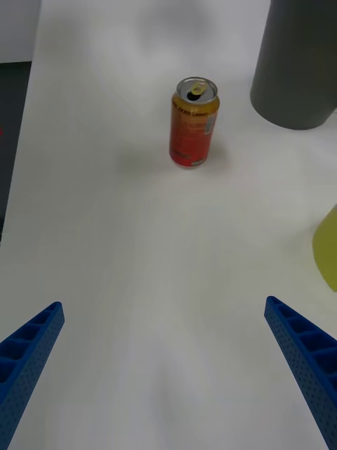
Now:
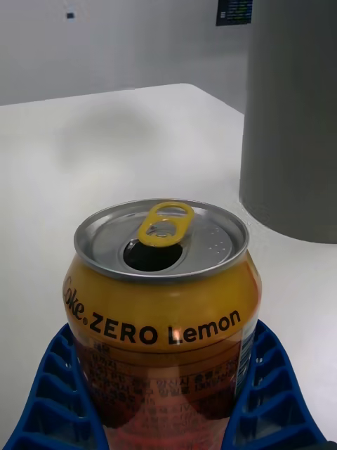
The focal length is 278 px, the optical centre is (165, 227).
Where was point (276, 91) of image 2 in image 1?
[276, 28]
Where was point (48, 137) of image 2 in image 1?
[131, 21]
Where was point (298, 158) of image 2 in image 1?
[279, 72]
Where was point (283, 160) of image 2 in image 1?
[273, 72]
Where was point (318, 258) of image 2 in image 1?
[278, 134]
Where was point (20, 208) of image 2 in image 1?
[118, 75]
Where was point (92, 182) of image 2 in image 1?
[161, 65]
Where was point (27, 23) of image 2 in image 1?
out of view
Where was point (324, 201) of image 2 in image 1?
[288, 101]
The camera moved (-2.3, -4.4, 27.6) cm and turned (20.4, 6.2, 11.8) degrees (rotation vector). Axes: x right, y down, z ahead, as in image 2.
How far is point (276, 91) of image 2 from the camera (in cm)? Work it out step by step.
In image 1: (276, 28)
Lens distortion: small
Without the rotation = (276, 28) rotated by (-20.4, -6.2, -11.8) degrees = (202, 143)
Disparity in x = 202 - 276 = -74 px
Pixels from centre = 202 - 165 = 37 px
Depth = (focal length · move right - pixels from centre · move ahead) / disparity = (278 · (-2.3) - 37 · 27.6) / (-74) = (-639.4 - 1021.2) / (-74) = -1660.6 / (-74) = 22.4 cm
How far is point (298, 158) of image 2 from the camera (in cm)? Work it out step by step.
In image 1: (279, 72)
Lens distortion: small
Without the rotation = (279, 72) rotated by (-20.4, -6.2, -11.8) degrees = (214, 173)
Disparity in x = 214 - 298 = -84 px
Pixels from centre = 214 - 165 = 49 px
Depth = (focal length · move right - pixels from centre · move ahead) / disparity = (278 · (-2.3) - 49 · 27.6) / (-84) = (-639.4 - 1352.4) / (-84) = -1991.8 / (-84) = 23.7 cm
